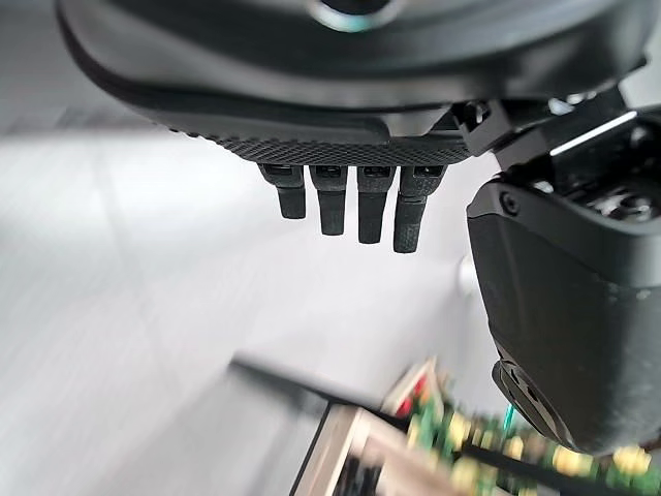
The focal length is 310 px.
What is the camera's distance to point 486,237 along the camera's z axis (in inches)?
2.93

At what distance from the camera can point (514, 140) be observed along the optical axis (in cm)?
6.0

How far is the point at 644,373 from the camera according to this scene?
6.6 cm

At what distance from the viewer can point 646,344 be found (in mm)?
61

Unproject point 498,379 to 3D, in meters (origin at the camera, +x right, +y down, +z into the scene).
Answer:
(0.049, 0.039, 0.103)

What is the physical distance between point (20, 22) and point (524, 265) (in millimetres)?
323

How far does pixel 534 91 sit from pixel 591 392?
65 millimetres

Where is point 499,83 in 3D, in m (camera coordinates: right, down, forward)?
(0.023, -0.027, 0.049)

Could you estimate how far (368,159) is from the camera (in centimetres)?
9.0

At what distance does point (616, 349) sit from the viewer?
0.203 ft

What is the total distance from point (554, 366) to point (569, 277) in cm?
2.8

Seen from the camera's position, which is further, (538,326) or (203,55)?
(538,326)

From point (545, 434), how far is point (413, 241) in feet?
0.312

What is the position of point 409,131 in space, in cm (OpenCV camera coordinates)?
(1.3, -2.6, 6.5)

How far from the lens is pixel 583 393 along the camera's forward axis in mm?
73

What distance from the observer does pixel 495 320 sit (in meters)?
0.087

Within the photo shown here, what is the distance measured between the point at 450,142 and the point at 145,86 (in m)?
0.065

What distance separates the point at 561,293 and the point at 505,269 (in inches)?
0.49

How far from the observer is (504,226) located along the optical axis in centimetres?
6.9
